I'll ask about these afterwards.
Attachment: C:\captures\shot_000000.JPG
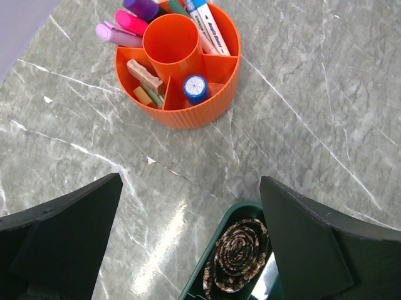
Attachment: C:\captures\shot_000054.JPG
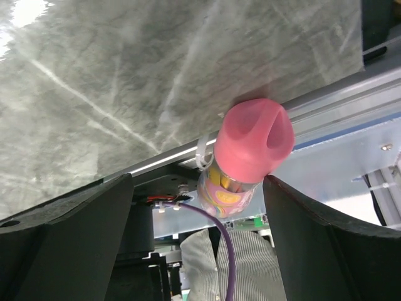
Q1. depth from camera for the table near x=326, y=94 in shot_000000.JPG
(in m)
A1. 0.361 m.

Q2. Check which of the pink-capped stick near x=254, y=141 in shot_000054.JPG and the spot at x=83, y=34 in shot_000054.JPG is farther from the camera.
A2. The pink-capped stick near x=254, y=141 in shot_000054.JPG.

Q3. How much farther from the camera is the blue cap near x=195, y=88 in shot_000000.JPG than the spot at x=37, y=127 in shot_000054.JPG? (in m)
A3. 0.128 m.

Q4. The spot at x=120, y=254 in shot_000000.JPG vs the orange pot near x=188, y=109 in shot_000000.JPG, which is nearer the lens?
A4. The orange pot near x=188, y=109 in shot_000000.JPG.

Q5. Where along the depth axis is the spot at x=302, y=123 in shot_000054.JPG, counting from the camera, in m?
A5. 0.182 m.

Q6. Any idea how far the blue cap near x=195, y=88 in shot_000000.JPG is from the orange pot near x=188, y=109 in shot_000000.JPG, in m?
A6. 0.026 m.

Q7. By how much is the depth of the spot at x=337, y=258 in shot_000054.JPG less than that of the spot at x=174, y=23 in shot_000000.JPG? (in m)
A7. 0.209 m.

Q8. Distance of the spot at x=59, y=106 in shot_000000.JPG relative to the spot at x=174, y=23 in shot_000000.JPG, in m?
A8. 0.236 m.

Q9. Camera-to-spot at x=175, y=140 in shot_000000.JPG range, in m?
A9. 0.364 m.

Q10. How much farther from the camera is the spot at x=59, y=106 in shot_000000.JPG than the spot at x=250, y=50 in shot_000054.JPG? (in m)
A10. 0.275 m.

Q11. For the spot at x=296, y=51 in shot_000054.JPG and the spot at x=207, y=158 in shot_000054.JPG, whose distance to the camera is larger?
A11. The spot at x=207, y=158 in shot_000054.JPG.

